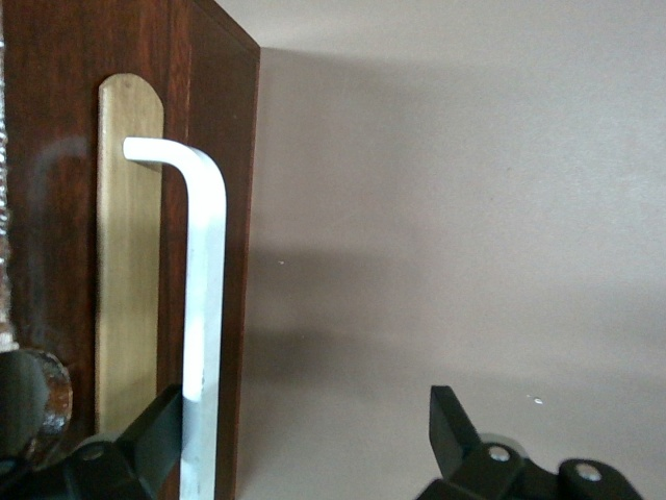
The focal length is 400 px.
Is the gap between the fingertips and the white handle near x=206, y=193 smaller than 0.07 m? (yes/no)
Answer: No
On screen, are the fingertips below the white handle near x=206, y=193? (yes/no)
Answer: Yes
